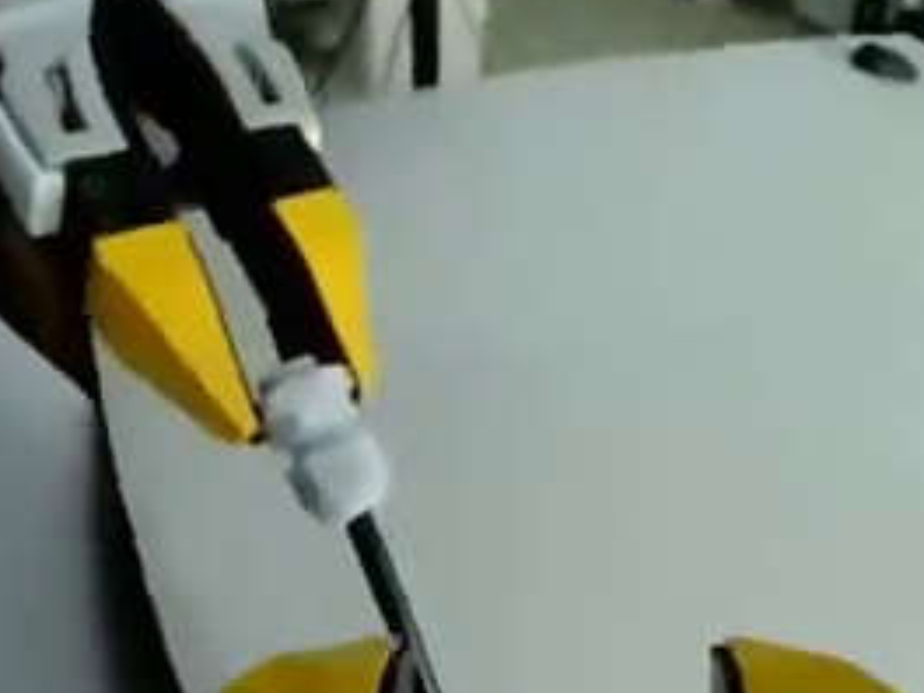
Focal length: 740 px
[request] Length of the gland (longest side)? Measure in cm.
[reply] That's around 3.3 cm.
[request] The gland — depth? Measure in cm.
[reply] It's 13.5 cm away.
